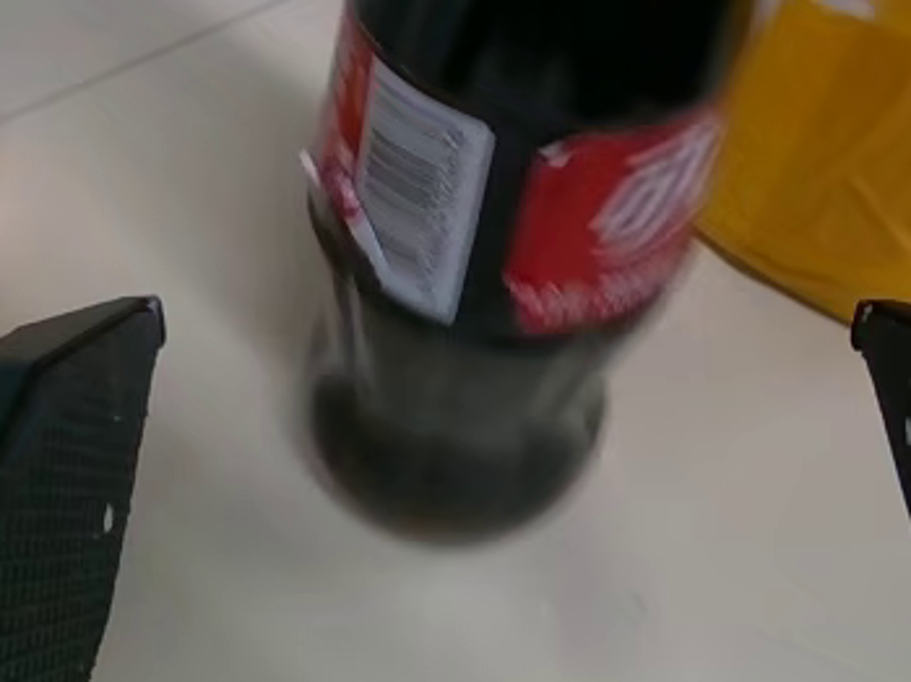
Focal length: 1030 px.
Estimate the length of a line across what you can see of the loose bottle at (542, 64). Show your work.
Physical size ≈ 5.0 cm
Endpoints: (343, 16), (719, 108)
Size in the image = √((719 - 343)² + (108 - 16)²) = 387 px
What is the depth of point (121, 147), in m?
0.244
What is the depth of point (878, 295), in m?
0.225
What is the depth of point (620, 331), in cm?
15.9
